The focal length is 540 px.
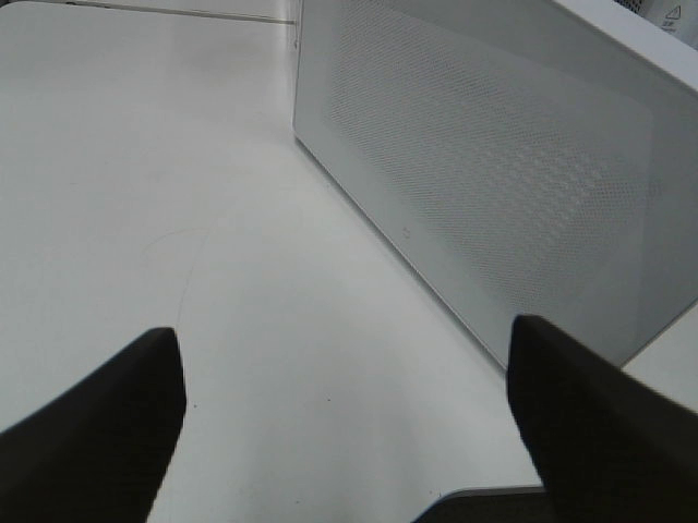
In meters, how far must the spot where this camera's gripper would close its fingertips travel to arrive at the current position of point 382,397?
0.269

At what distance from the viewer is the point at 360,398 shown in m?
0.375

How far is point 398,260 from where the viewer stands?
0.457 meters

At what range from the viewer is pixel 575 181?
0.899ft

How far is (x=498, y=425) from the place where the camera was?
0.372 meters

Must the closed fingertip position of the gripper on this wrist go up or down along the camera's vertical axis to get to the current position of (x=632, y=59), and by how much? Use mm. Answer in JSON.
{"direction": "up", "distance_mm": 107}

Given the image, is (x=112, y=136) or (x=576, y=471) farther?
(x=112, y=136)

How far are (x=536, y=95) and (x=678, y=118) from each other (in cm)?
7.1

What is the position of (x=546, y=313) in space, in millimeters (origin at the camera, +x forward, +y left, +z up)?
(326, -120, -46)

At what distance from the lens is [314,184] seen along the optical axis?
19.92 inches

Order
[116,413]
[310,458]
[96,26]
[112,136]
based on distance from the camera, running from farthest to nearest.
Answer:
[96,26] → [112,136] → [310,458] → [116,413]

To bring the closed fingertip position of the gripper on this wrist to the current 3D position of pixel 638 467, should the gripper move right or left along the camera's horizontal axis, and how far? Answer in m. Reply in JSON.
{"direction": "right", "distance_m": 0.040}

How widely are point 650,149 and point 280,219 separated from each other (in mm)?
306

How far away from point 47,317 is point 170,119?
0.784 ft

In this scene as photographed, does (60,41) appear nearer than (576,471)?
No

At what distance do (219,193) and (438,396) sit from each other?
259 mm

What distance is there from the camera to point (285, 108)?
577mm

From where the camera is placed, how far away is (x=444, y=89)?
1.083ft

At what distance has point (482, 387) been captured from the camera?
0.389 m

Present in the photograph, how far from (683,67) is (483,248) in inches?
6.29

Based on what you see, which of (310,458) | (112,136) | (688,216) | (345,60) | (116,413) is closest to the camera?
(116,413)

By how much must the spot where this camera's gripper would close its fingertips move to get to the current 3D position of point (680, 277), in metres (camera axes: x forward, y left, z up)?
(0.124, -0.150, 0.014)

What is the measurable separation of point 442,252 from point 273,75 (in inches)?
12.99

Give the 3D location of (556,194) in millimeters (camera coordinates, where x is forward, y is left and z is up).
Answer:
(287, -111, 23)

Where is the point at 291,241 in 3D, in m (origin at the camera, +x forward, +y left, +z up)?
(0.460, 0.047, -0.003)

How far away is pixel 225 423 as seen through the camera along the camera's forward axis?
0.355 m

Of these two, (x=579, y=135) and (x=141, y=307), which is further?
(x=141, y=307)
